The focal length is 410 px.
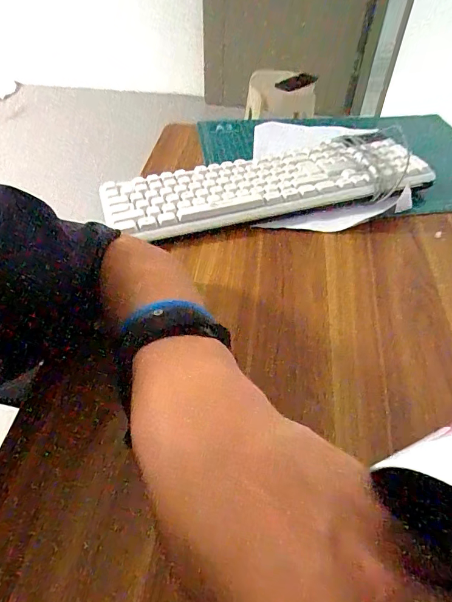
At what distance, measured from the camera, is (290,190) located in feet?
1.67

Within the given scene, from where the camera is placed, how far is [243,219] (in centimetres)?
48.9

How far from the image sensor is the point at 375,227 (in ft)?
1.64

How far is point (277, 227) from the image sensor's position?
19.42 inches

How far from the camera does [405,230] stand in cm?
49.6

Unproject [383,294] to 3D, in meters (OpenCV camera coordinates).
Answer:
(0.185, -0.007, 0.480)

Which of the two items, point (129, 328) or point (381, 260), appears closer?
point (129, 328)

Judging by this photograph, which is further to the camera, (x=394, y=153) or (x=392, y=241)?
(x=394, y=153)

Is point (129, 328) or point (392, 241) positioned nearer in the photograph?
point (129, 328)

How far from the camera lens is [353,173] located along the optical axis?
0.54 meters

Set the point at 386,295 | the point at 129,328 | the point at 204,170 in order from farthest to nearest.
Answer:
the point at 204,170 > the point at 386,295 > the point at 129,328

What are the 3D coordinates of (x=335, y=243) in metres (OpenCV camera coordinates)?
(0.131, -0.069, 0.490)

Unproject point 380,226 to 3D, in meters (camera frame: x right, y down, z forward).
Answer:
(0.188, -0.091, 0.500)

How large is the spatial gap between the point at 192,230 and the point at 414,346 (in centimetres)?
29.5

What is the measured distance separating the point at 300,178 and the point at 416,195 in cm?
15.7

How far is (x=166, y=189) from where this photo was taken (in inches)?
20.17

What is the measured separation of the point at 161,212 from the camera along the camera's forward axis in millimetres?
479

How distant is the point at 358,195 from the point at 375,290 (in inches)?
5.10

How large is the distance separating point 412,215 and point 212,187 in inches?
10.07

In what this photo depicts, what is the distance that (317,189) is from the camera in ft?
1.69

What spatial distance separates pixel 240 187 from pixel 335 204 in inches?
4.83

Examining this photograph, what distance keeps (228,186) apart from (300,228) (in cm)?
10.3

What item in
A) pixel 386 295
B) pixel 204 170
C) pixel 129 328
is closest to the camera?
pixel 129 328
